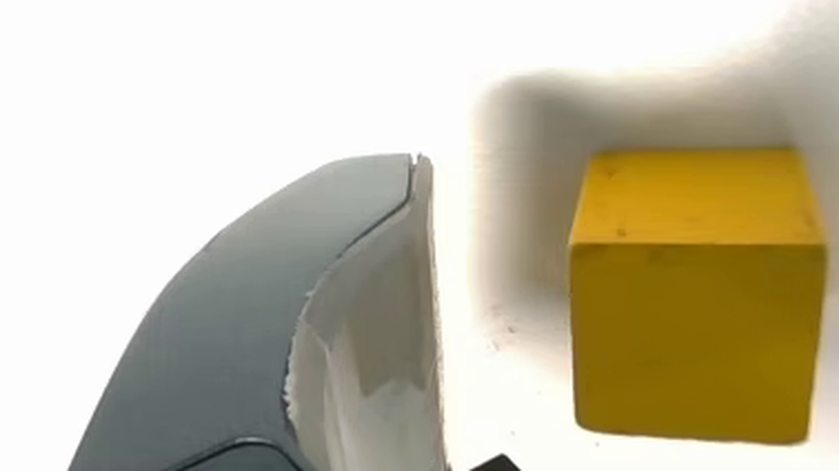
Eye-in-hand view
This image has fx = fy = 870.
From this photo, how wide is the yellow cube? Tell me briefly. The yellow cube: about 3.9 cm.
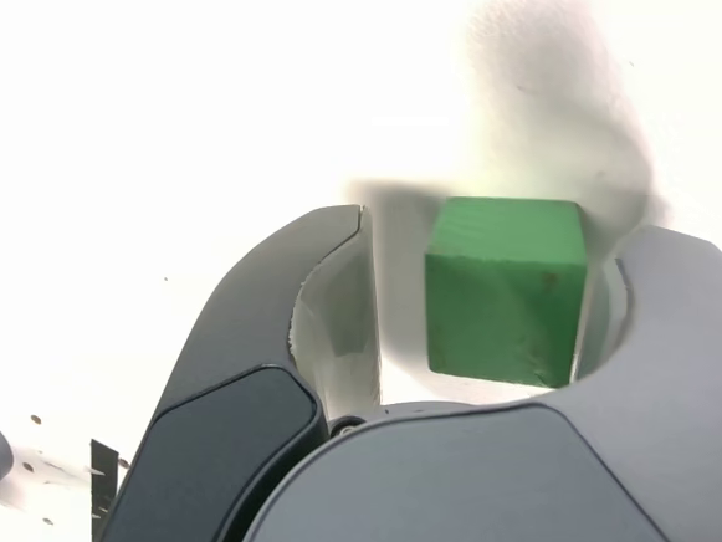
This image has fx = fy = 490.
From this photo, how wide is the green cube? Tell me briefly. The green cube: about 3.6 cm.
